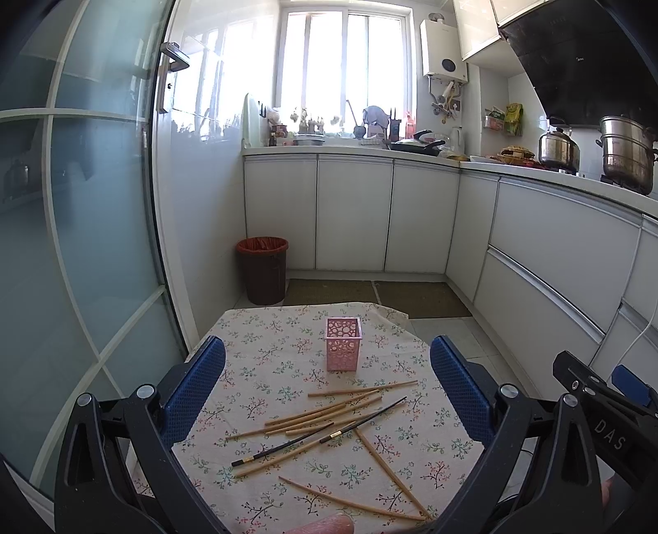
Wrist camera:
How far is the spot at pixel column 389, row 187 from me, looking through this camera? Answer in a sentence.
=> That's 1.30 meters.
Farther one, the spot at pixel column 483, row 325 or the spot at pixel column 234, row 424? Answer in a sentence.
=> I think the spot at pixel column 483, row 325.
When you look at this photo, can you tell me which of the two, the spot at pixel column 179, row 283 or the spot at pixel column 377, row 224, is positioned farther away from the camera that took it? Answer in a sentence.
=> The spot at pixel column 377, row 224 is deeper.
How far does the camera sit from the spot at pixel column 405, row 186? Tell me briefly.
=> Roughly 1.29 meters from the viewpoint.
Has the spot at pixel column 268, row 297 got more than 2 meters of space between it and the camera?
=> nope
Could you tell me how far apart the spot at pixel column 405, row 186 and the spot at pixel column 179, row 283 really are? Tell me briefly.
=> Roughly 1.19 meters.
